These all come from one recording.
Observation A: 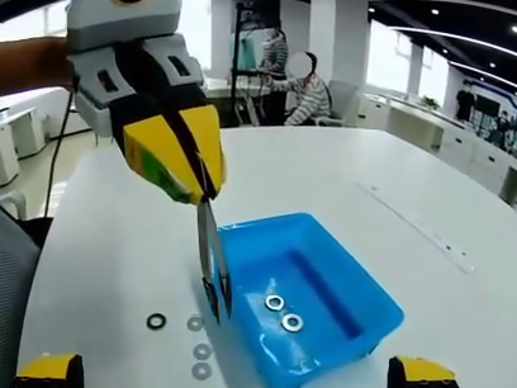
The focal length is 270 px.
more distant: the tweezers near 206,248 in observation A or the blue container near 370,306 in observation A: the blue container
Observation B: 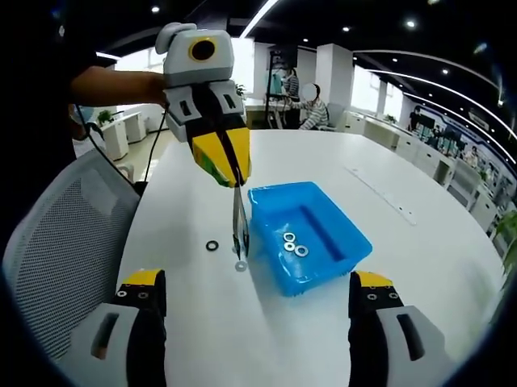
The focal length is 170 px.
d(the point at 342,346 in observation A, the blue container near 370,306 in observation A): 7 centimetres
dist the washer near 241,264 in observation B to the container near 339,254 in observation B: 14 centimetres
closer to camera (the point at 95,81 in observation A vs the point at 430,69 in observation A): the point at 95,81 in observation A
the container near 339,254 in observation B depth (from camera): 22 centimetres
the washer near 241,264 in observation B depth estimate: 21 centimetres
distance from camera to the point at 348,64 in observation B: 284 centimetres
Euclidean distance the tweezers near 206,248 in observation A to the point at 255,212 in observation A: 27 centimetres
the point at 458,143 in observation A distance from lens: 196 centimetres
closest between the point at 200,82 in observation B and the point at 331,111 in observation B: the point at 200,82 in observation B
